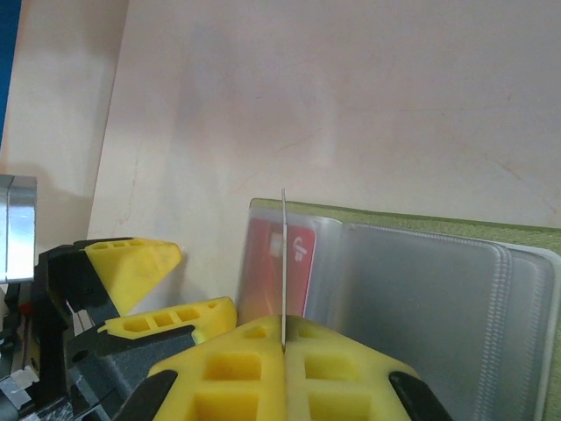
1. how much deeper in the frame is the spot at (187, 137) than the spot at (486, 62)
about 18.0 cm
2. Looking from the camera, how much further away is the spot at (71, 89) than the credit card at (284, 254)?
about 39.4 cm
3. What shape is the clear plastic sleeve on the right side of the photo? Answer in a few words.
Rectangular with rounded corners
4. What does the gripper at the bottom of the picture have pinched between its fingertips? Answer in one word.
Card
5. Quick one: depth of the spot at (457, 74)?
about 11.8 cm
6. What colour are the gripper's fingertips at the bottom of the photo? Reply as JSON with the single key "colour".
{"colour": "yellow"}
7. Which is farther away in this picture, the spot at (120, 403) or the spot at (460, 136)?
the spot at (120, 403)
